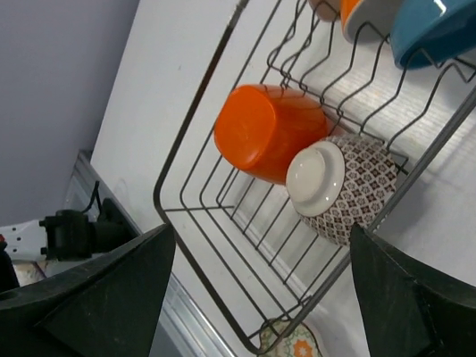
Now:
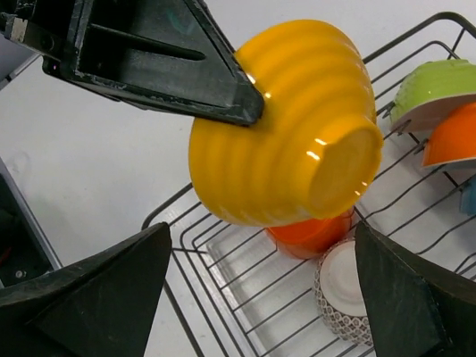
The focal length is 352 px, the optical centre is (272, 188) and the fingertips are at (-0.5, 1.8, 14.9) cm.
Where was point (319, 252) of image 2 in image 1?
[286, 165]
